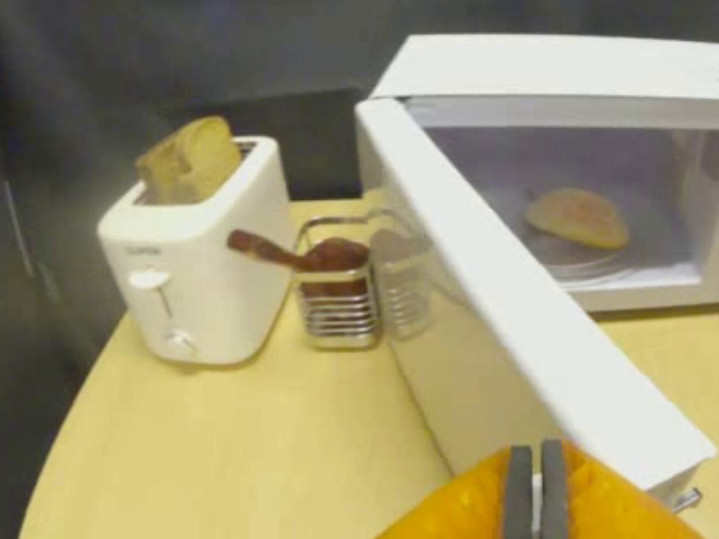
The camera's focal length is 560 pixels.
Compared with the wooden counter at [223, 472], the utensil rack at [341, 282] is farther from the lens by 2.8in.
The distance of the toaster at [189, 265] from the point at [227, 531] is about 10.2in.
Along the viewing axis, the point at [336, 164] lies beyond the point at [382, 361] by 11.6in.
Relative to the camera, the toaster at [189, 265] sits at a depth of 19.1in.
The photo places the point at [305, 66] at a depth of 29.7in.
The distance from the camera to the point at [227, 531] is 16.0in.
